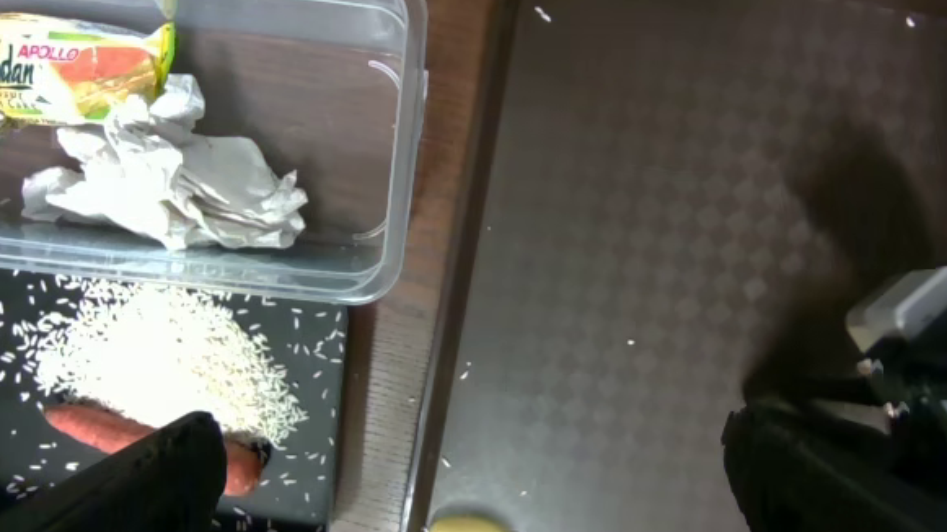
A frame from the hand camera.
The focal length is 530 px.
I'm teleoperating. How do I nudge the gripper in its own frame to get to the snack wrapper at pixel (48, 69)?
223 mm left, 36 mm up, 219 mm forward.
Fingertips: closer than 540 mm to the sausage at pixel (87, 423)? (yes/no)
Yes.
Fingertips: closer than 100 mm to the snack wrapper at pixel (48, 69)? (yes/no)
No.
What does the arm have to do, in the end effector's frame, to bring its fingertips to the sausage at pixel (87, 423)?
226 mm left, 156 mm down, 162 mm forward.
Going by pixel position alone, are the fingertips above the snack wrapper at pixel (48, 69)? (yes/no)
No.
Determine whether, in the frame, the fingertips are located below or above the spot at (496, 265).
Below.
